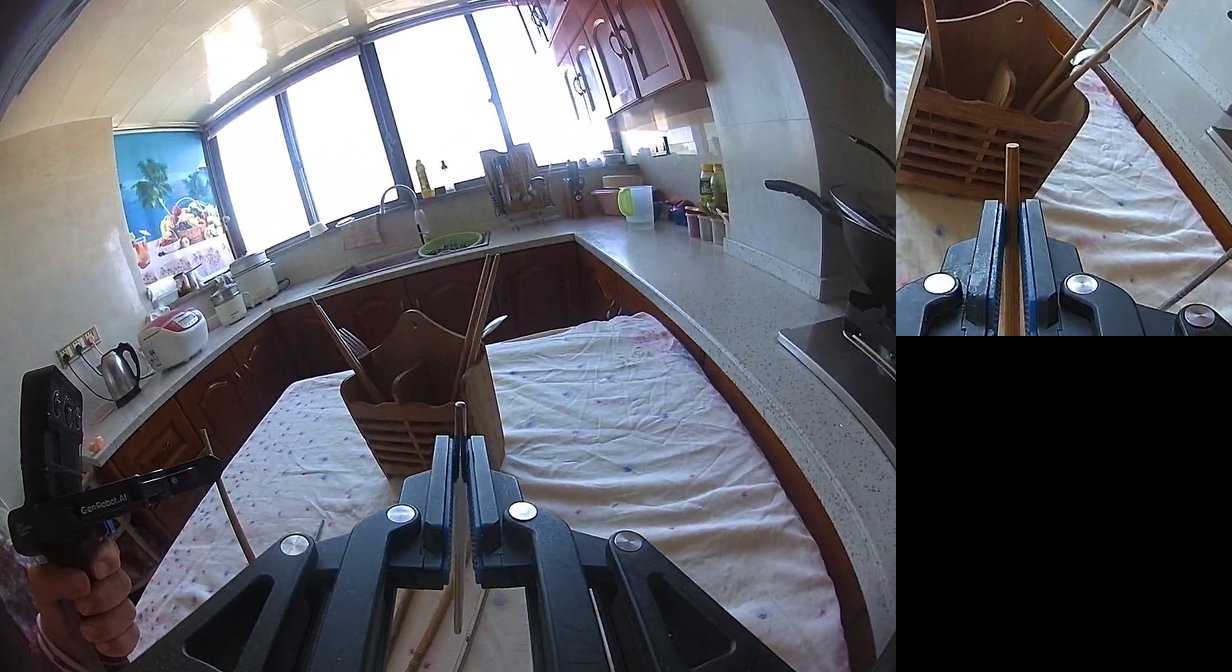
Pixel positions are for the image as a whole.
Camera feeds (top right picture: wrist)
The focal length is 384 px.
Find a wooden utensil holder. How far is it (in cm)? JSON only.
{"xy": [988, 133], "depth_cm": 32.0}
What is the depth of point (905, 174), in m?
0.335
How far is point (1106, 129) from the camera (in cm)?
60.7
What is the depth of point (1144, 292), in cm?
35.9
